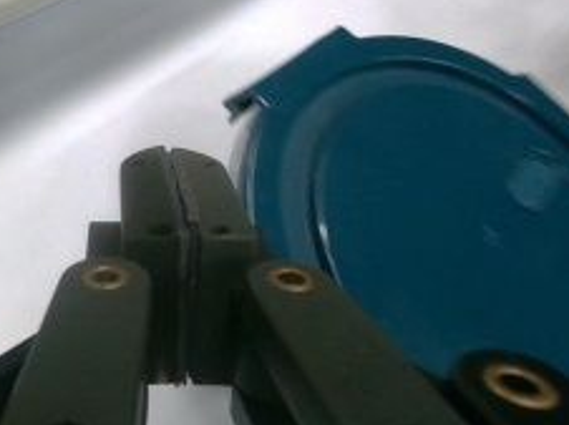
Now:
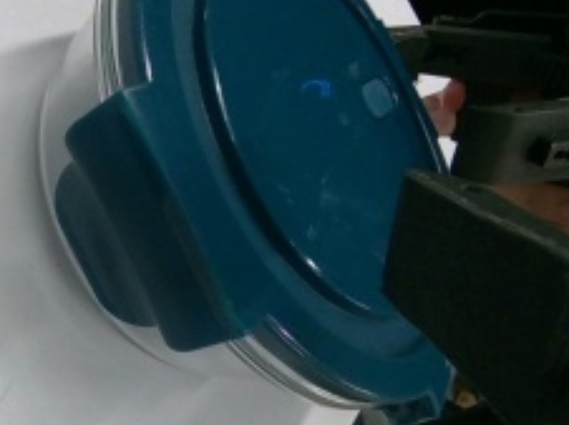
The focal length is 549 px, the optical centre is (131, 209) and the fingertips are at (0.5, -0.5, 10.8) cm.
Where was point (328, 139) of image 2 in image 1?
[470, 263]
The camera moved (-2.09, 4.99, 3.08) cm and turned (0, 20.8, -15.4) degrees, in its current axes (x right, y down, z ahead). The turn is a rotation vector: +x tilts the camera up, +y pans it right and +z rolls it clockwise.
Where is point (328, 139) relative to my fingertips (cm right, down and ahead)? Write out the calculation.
In image 1: (470, 263)
Lens distortion: small
With the camera's turn undone = (470, 263) rotated by (0, -20.8, 15.4) degrees = (217, 308)
Shift in y = 308 − 139 = 169 px
Pixels from centre = 308 − 209 = 99 px
Depth = (focal length × move down − pixels from centre × move ahead) / shift = (549 × 4.99 − 99 × 3.08) / 169 = (2739.51 − 304.92) / 169 = 2434.59 / 169 = 14.4 cm
Right of the camera = (x − centre x) × depth / focal length = (328 − 131) × 14.4 / 549 = 5.2 cm
Down from the camera = (y − centre y) × depth / focal length = (139 − 209) × 14.4 / 549 = -1.8 cm
From the fingertips = (right, down, depth) − fingertips = (5.2, -1.8, 14.4) − (0.5, -0.5, 10.8) = (4.7, -1.3, 3.6) cm
Between the fingers? no
